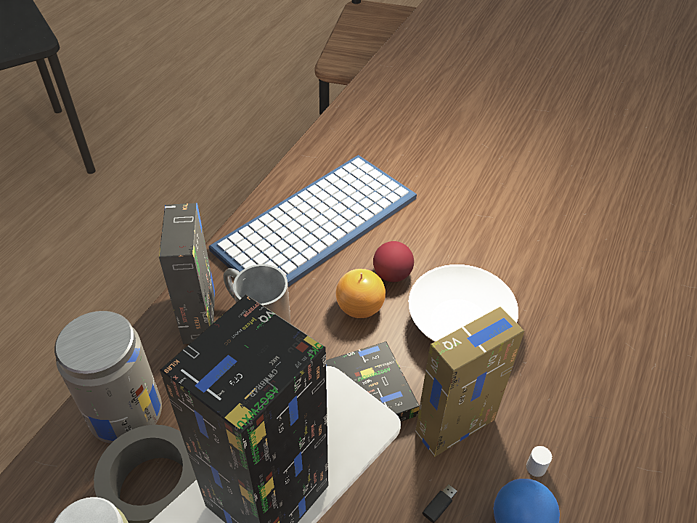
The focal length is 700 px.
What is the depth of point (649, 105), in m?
1.27
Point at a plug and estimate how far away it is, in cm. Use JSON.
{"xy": [439, 503], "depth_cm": 75.8}
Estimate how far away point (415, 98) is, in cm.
127.6
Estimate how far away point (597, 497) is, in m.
0.77
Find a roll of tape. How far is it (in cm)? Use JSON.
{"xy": [133, 455], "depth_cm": 77.5}
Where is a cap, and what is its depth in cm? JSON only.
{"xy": [539, 461], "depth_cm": 76.9}
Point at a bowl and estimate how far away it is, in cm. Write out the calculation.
Position in the image: (457, 298)
Opposite edges: (409, 310), (507, 287)
Span in pixels = √((507 − 409)² + (310 − 287)²) = 101 px
True span ≈ 13.6 cm
Depth = focal length × true span ÷ span in pixels = 700 × 13.6 ÷ 101 = 94.3 cm
